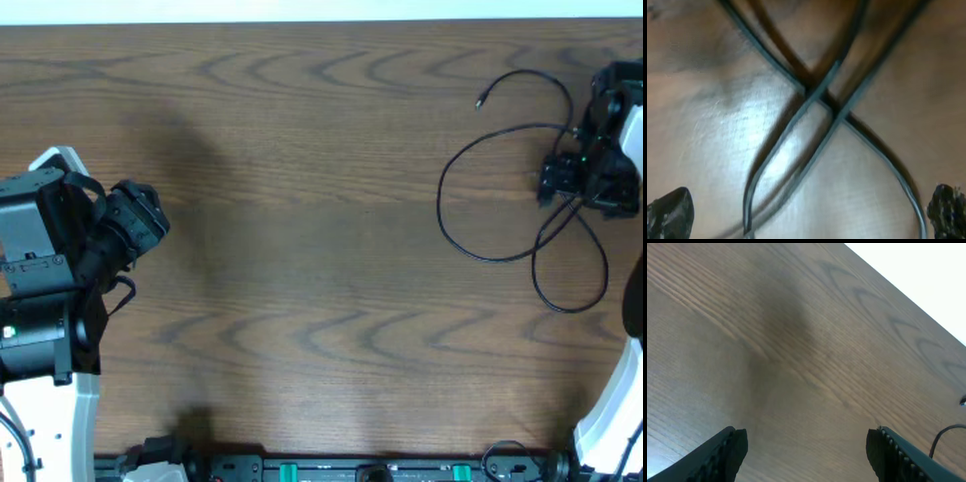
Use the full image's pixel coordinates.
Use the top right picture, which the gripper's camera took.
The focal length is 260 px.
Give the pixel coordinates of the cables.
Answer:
(821,97)

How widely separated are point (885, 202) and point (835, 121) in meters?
0.064

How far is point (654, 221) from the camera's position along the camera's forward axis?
7.8cm

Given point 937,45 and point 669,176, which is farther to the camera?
point 669,176

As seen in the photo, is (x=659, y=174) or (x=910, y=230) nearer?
(x=659, y=174)

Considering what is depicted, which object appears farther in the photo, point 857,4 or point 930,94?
point 930,94

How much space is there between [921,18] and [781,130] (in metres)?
0.077

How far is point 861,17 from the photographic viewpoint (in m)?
0.103

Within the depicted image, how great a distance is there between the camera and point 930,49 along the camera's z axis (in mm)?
111

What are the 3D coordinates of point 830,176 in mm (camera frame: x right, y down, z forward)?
(13, 31, 143)

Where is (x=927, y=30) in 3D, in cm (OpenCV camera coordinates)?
(4.9, -3.6, 10.7)

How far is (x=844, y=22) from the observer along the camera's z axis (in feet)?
0.341

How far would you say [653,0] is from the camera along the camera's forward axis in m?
0.098

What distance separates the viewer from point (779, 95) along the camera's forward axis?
0.118 m

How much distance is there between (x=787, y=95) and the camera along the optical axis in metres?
0.118

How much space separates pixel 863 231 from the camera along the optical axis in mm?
165

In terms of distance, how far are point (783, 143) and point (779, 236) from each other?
7.0 centimetres

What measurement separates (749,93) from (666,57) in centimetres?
3.6
